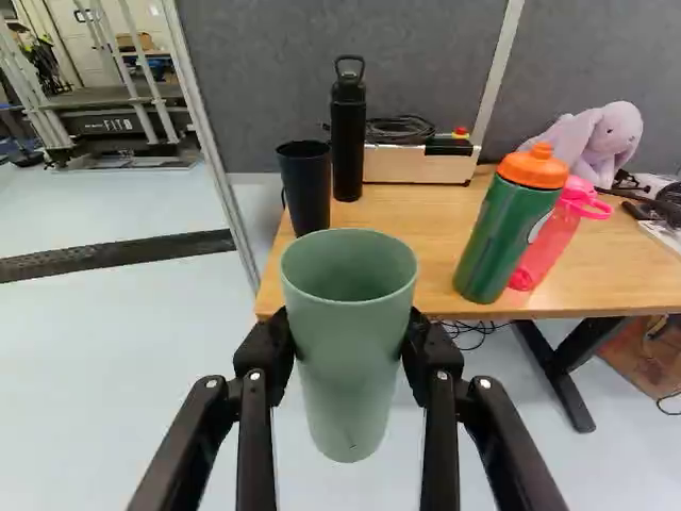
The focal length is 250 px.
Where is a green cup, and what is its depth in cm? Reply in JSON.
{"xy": [348, 279], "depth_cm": 19.2}
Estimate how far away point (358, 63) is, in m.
0.682
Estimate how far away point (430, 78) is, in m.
0.712
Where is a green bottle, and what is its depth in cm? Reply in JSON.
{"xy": [524, 192], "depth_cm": 27.3}
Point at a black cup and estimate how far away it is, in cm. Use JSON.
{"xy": [303, 159], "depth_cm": 37.8}
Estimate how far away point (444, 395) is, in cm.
11.3
